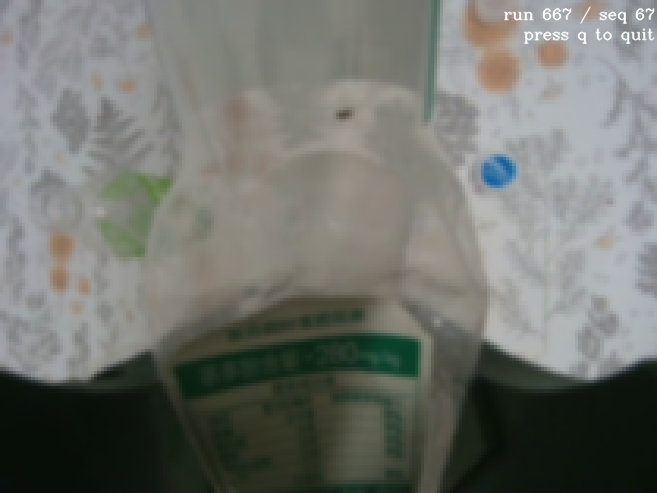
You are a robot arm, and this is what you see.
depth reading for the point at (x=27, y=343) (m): 0.48
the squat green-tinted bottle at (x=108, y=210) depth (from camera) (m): 0.27
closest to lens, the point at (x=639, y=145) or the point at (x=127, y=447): point at (x=127, y=447)
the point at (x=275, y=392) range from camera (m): 0.07
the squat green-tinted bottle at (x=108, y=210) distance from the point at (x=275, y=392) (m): 0.25
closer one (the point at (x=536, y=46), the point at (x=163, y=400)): point at (x=163, y=400)
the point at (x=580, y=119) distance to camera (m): 0.30
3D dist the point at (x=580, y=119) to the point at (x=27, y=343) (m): 0.62
